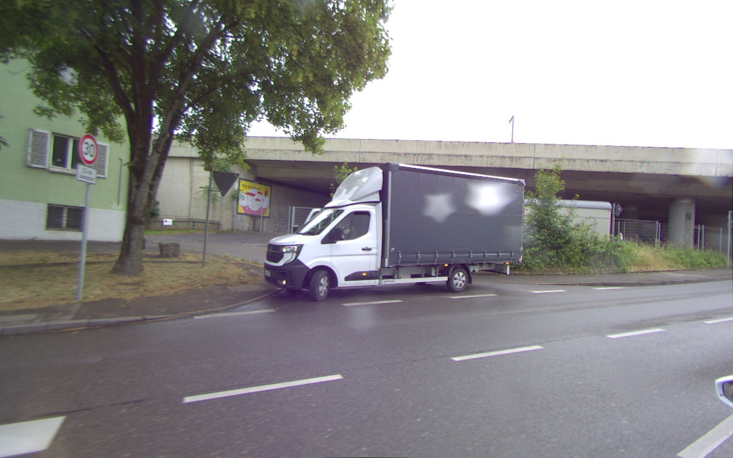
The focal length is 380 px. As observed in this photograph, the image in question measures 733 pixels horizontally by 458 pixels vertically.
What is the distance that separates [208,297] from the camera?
815 centimetres

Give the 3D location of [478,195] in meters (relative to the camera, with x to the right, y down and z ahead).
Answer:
(3.13, -0.99, 10.77)

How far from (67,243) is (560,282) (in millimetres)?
17766

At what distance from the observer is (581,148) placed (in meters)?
26.1

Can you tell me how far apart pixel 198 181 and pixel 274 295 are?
2511 cm

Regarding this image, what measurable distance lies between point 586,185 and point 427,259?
79.4 feet

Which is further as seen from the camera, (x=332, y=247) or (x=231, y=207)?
(x=231, y=207)

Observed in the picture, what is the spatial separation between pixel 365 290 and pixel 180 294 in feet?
13.8

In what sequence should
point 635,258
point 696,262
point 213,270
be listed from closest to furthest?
point 213,270
point 635,258
point 696,262

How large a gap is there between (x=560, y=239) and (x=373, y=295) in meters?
10.8

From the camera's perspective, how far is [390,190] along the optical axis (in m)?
9.23

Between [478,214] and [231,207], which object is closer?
[478,214]

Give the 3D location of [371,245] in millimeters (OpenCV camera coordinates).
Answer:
(61, 327, 9187)

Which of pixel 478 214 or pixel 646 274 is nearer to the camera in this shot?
pixel 478 214

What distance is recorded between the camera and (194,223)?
30313 millimetres

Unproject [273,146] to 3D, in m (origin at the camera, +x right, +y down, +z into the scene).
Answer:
(-7.46, -6.38, 29.20)

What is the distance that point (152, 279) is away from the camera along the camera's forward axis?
351 inches

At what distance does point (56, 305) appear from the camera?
675cm

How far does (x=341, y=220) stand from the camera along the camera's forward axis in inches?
358

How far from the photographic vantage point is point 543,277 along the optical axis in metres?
14.0

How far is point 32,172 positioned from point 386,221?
13642 millimetres

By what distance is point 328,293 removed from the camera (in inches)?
344

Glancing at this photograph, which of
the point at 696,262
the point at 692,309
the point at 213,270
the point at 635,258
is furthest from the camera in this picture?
the point at 696,262
